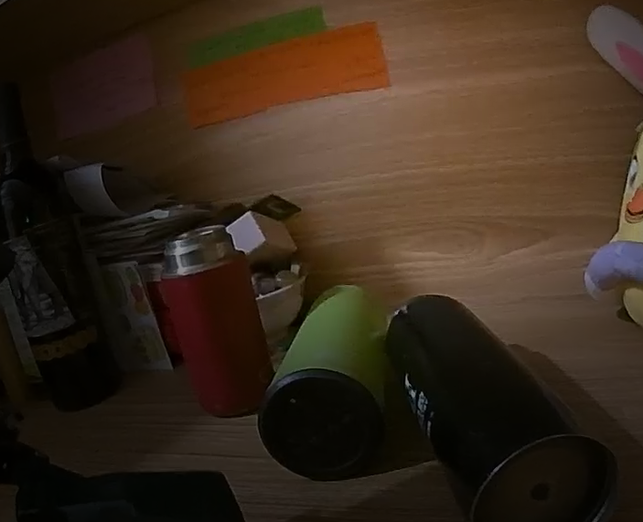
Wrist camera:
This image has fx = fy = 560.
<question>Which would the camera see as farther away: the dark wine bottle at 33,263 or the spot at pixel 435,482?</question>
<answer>dark wine bottle at 33,263</answer>
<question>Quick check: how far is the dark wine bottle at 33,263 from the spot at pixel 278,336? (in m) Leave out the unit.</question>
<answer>0.226</answer>
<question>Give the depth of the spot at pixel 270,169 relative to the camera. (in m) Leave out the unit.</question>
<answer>0.559</answer>
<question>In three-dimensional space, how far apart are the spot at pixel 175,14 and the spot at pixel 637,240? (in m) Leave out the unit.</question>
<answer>0.483</answer>
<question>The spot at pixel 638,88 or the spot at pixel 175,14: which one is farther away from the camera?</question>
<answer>spot at pixel 175,14</answer>
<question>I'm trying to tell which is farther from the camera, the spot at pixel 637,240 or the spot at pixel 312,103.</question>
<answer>spot at pixel 312,103</answer>
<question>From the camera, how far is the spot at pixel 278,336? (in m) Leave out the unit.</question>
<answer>0.494</answer>
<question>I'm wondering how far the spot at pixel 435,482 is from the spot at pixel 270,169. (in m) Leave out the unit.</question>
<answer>0.372</answer>
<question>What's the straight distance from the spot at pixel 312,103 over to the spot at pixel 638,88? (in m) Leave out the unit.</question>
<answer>0.294</answer>
